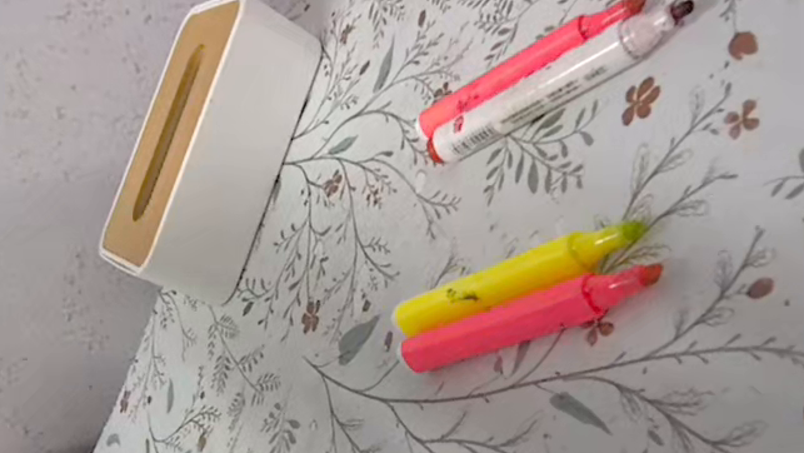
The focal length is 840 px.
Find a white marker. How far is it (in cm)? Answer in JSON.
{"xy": [637, 35], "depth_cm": 29.8}
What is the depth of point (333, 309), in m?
0.431
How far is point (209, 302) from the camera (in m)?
0.540
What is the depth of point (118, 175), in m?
0.686
